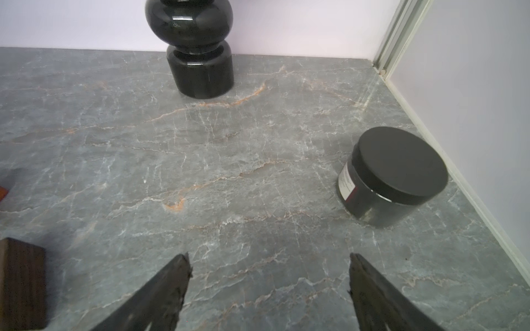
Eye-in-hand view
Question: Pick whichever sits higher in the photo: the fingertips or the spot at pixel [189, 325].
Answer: The fingertips.

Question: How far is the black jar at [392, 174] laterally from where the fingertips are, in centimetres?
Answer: 9.8 centimetres to the right.

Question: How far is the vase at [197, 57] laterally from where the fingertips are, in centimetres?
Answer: 9.2 centimetres to the left.

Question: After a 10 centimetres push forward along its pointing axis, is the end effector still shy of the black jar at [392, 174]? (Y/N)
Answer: N.

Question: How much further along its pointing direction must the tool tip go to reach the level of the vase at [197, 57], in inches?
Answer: 8.4 inches.

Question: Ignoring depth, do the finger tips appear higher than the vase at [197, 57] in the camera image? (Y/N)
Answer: N.

